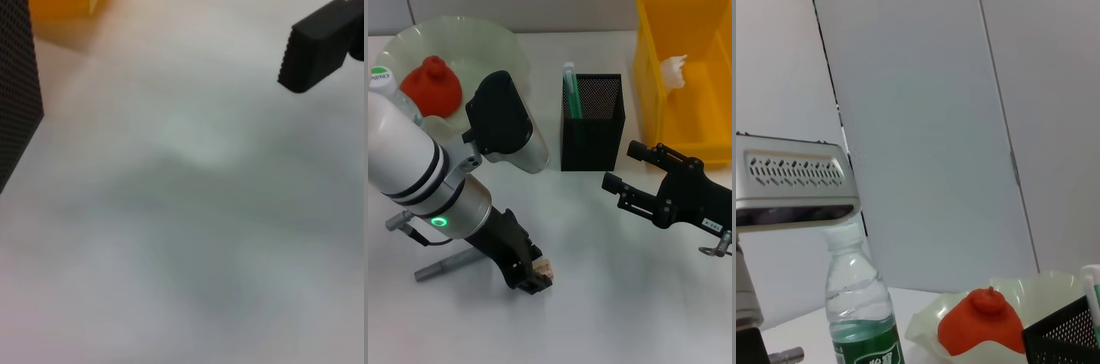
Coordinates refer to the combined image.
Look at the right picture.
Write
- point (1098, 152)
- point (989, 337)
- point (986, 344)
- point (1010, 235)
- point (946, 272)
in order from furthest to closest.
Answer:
point (946, 272) > point (1010, 235) > point (1098, 152) > point (989, 337) > point (986, 344)

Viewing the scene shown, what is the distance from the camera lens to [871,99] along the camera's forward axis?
853 millimetres

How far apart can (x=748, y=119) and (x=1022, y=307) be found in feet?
1.889

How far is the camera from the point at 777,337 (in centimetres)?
74.0

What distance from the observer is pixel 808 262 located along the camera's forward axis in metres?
0.872

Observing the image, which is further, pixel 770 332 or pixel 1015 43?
pixel 770 332

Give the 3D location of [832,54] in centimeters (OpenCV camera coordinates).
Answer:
(-17.4, -25.7, 92.7)

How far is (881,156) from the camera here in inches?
33.90

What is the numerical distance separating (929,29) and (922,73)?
0.067 m

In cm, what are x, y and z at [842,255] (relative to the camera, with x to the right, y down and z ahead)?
(-6.8, 6.6, 41.0)

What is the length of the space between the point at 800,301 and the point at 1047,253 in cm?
47.4

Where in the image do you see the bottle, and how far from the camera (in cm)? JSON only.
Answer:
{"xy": [855, 305], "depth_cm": 40.0}

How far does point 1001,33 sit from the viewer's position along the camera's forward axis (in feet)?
1.995

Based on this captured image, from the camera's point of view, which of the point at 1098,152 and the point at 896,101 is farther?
the point at 896,101

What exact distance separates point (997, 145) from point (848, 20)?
40.9 cm

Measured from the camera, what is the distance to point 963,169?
0.705 metres

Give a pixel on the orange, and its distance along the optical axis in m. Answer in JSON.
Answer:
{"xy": [980, 327], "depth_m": 0.459}

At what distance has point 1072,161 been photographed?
1.852 feet

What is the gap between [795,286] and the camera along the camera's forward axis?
0.851 m
